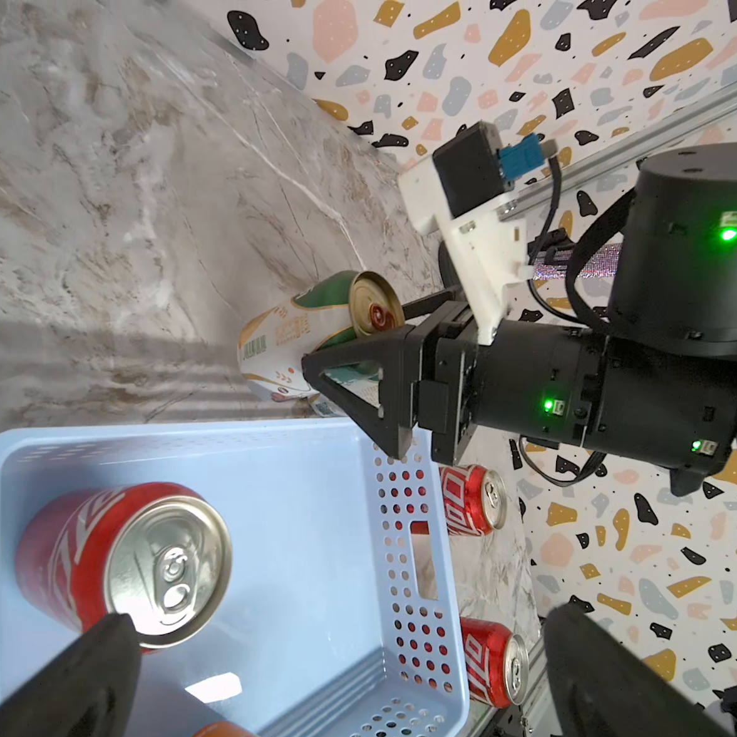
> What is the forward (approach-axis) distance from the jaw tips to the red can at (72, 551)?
The red can at (72, 551) is 5.6 cm ahead.
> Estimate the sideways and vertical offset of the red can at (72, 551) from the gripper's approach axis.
Go 10.2 cm to the left and 3.6 cm down.
